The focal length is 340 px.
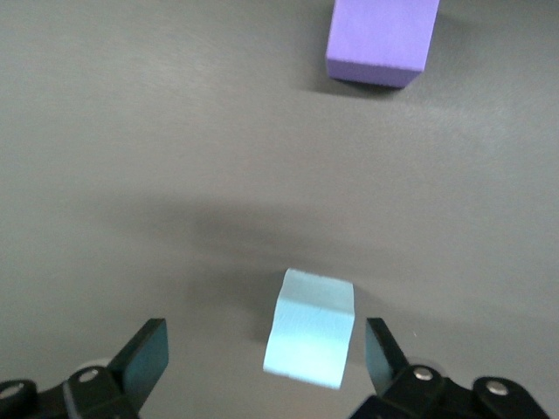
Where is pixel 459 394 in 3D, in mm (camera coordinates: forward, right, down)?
(102, 54, 56)

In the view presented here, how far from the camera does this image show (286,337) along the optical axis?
0.778 ft

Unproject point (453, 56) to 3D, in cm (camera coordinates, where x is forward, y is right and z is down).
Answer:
(25.3, 13.0, -11.7)

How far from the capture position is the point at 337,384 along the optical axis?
235 mm

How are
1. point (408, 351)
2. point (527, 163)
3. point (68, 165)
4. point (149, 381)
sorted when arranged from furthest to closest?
1. point (68, 165)
2. point (408, 351)
3. point (527, 163)
4. point (149, 381)

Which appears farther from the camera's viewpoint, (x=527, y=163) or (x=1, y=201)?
(x=1, y=201)

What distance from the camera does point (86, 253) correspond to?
0.331 m

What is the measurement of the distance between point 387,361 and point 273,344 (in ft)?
0.450

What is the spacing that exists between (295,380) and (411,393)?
0.820 feet

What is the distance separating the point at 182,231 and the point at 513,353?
0.306m

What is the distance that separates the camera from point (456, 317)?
0.937 ft

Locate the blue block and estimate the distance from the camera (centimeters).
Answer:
(310, 327), 23.4 centimeters

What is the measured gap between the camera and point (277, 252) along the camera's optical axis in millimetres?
300

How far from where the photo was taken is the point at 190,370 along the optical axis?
335 millimetres

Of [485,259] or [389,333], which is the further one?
[485,259]

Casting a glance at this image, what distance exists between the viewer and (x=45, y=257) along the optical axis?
1.112 feet

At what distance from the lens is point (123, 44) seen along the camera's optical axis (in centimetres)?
29.0

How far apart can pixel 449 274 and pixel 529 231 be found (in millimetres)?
69

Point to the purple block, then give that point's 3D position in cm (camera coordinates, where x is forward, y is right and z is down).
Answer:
[382,40], at (21.2, 6.3, -10.8)
